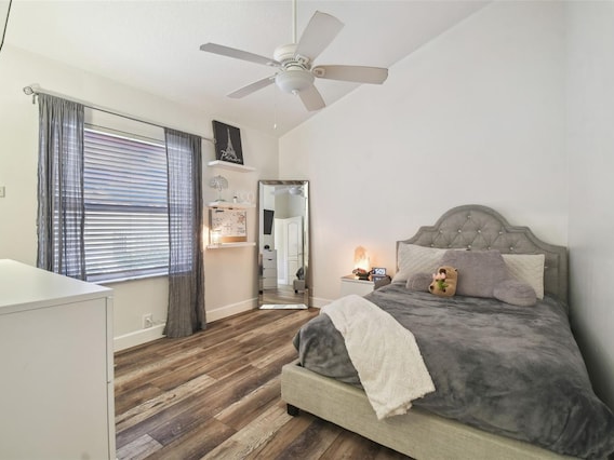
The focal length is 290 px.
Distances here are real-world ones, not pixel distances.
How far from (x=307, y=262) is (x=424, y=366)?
2922 millimetres

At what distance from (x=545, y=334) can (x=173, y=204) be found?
3.28 metres

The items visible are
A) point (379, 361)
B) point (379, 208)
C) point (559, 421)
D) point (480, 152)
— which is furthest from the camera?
point (379, 208)

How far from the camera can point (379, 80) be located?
1.90 metres

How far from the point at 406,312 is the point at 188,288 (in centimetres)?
238

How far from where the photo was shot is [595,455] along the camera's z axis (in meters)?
1.09

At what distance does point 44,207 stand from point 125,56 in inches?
55.2

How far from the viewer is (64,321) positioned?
993 mm

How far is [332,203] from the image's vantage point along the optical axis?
415 centimetres

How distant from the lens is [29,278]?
1322mm

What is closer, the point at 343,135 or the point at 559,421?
the point at 559,421

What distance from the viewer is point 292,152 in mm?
4502

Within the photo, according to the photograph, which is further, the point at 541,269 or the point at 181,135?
the point at 181,135

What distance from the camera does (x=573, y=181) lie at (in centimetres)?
243

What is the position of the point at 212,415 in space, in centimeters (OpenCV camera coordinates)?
(-60, 118, 187)

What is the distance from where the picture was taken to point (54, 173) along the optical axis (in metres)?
2.36

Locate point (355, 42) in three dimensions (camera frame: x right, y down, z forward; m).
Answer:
(0.48, -1.87, 2.92)

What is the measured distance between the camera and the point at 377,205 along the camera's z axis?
3755 mm

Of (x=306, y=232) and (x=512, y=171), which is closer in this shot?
(x=512, y=171)

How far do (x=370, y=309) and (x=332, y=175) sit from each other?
261 cm

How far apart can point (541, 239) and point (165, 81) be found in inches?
157

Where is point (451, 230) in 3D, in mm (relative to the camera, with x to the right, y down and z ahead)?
(1575, 6, 3186)

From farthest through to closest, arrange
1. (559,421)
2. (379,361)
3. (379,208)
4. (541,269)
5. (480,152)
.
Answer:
(379,208)
(480,152)
(541,269)
(379,361)
(559,421)
